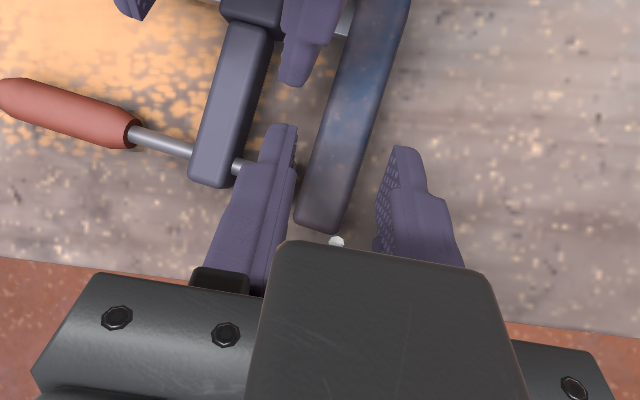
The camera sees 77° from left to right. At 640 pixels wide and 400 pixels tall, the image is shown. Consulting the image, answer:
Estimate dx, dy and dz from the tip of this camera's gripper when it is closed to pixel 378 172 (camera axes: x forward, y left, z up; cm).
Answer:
(4.6, -2.2, 0.0)

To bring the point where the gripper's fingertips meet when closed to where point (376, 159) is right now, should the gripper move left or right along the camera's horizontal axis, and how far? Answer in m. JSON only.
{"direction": "right", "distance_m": 0.021}

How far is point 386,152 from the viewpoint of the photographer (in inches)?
7.98

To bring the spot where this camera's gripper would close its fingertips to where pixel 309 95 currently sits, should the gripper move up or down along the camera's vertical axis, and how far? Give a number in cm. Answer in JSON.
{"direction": "up", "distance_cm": 4.0}

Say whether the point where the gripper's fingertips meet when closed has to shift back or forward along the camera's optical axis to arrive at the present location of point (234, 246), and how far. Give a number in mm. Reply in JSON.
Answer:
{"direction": "back", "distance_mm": 62}

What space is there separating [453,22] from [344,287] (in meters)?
0.186

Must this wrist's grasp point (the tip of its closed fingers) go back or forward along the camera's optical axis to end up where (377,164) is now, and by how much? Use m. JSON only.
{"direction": "forward", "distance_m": 0.046}

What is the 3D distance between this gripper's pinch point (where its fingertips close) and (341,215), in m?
0.034

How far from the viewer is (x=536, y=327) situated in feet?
3.029

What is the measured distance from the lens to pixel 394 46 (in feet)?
0.586

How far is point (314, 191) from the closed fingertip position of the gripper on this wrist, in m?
0.030

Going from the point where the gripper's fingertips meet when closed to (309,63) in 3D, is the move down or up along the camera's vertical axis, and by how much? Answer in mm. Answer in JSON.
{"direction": "up", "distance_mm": 34}

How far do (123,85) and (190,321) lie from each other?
0.191m

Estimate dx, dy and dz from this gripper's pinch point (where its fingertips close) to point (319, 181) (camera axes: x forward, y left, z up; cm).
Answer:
(2.6, 0.8, -0.5)

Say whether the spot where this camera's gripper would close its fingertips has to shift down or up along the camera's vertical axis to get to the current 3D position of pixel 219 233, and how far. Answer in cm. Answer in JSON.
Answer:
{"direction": "down", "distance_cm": 2.1}

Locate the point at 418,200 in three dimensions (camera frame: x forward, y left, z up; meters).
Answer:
(0.123, -0.030, 0.000)

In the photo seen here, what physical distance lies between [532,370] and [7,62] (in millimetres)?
283

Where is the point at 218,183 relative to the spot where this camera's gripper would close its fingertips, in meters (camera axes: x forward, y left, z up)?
(0.034, 0.055, -0.006)

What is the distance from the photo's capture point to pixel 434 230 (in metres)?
0.113

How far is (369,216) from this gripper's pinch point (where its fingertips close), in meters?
0.055
